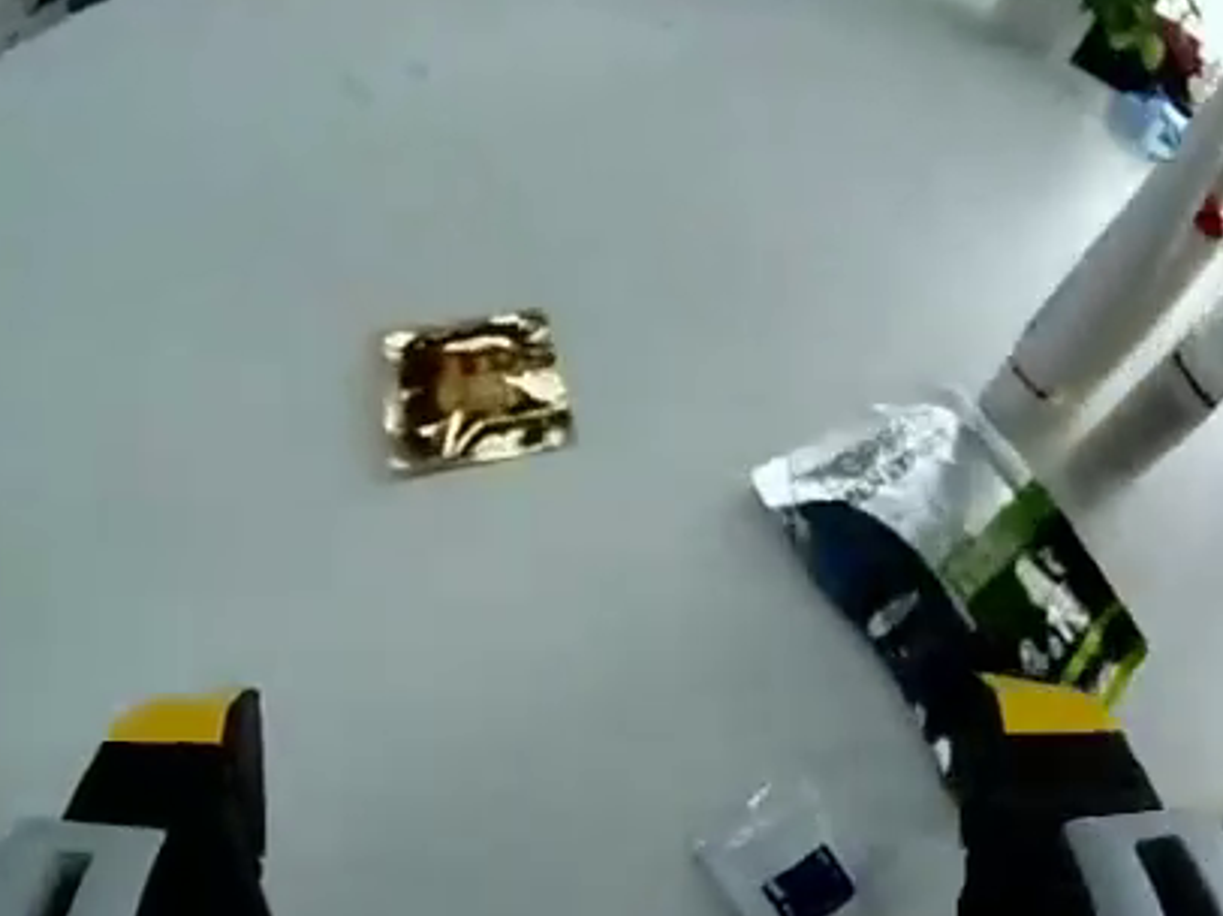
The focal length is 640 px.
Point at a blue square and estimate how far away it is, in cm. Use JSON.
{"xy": [787, 878], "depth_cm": 14.0}
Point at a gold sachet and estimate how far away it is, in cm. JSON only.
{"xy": [477, 393], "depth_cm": 21.9}
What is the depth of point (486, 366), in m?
0.23
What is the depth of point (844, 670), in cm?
17.6
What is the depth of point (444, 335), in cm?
23.2
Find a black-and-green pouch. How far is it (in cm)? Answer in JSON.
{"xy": [962, 555], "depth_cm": 19.6}
